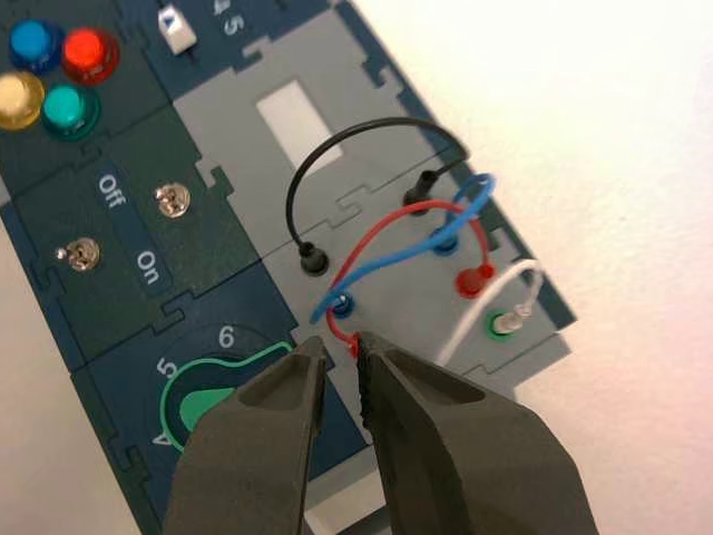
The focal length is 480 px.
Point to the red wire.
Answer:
(387, 222)

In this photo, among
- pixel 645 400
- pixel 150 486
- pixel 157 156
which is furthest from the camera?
pixel 645 400

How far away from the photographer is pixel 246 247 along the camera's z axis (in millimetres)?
213

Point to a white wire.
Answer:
(479, 305)

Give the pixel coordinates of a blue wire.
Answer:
(401, 253)

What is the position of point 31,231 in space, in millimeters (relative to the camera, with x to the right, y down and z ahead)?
(-158, -18, 216)

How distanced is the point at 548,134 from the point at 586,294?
10.1cm

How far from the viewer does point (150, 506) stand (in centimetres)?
19.4

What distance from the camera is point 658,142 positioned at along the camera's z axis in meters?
0.303

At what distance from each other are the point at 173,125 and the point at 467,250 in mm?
151

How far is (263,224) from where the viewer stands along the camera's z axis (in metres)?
0.215

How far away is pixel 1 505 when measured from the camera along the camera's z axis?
0.270 meters

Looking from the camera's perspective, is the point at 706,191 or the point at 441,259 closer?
the point at 441,259

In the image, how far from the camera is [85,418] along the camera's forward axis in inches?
10.97

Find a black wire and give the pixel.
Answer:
[383,122]

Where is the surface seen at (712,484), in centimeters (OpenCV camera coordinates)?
(19.1, 11.7, 27.2)

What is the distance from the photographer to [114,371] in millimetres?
204

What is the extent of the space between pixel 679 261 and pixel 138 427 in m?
0.306

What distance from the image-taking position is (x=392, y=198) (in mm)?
217

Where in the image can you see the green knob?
(206,401)

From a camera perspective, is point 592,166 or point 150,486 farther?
point 592,166

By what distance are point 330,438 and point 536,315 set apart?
0.332 ft
